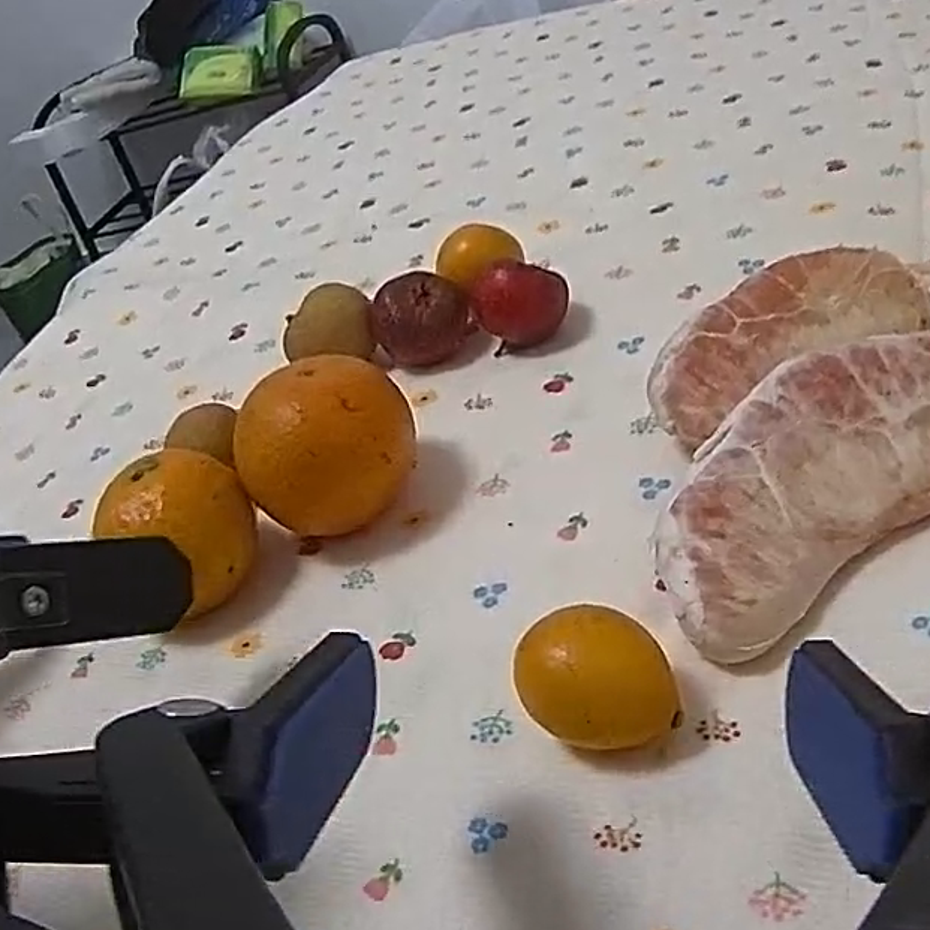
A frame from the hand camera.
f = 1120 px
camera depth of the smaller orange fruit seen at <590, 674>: 18 cm
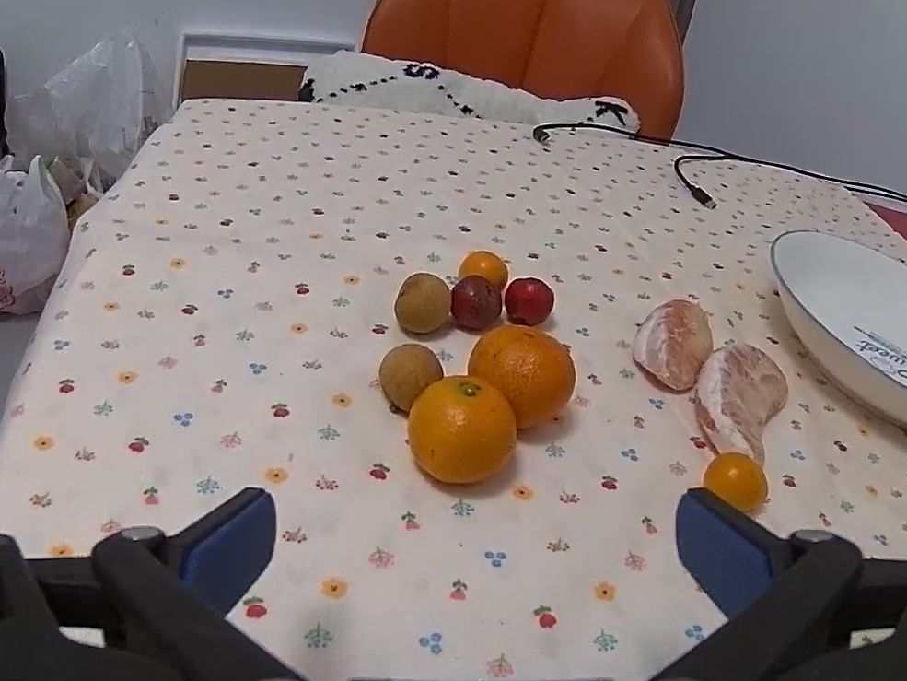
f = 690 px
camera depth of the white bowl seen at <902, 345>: 41 cm
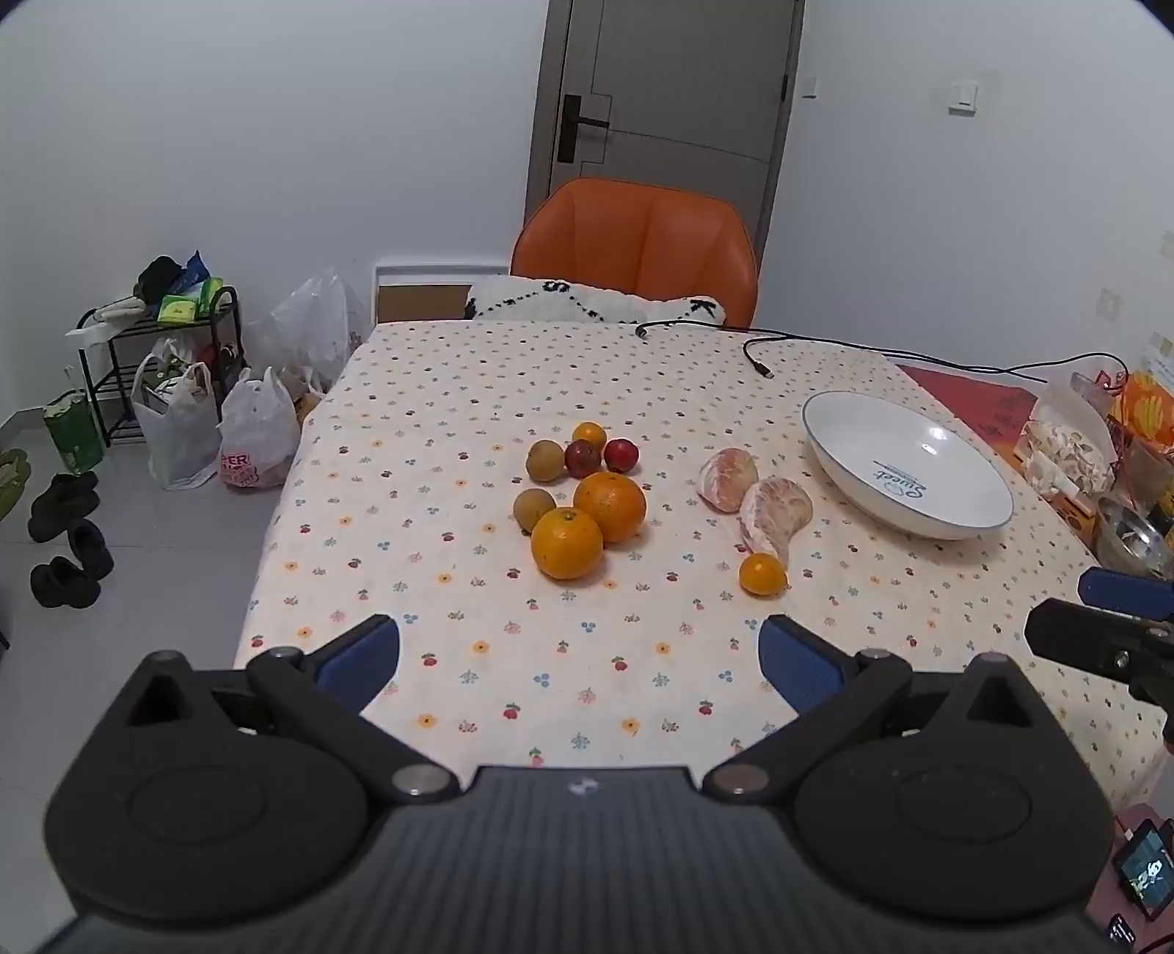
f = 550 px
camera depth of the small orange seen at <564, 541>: 28 cm
